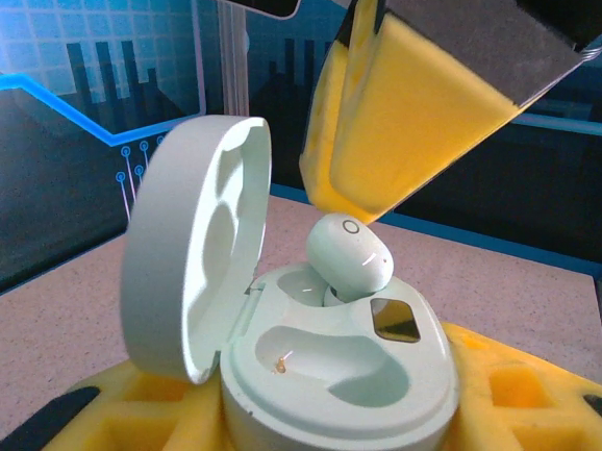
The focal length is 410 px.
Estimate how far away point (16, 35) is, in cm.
49.7
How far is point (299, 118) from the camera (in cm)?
82.3
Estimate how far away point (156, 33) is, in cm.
67.4
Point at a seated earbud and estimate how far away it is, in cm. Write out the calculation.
Pixel: (348, 255)
Edge pixels: (313, 267), (382, 243)
Span in pixels = √((382 − 313)² + (267 − 243)²) = 73 px
Actual span ≈ 1.6 cm
Depth = focal length × actual span ÷ span in pixels = 410 × 1.6 ÷ 73 = 9.0 cm
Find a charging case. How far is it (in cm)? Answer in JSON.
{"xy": [355, 375], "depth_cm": 6.7}
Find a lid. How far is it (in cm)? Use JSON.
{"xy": [195, 229], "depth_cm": 4.8}
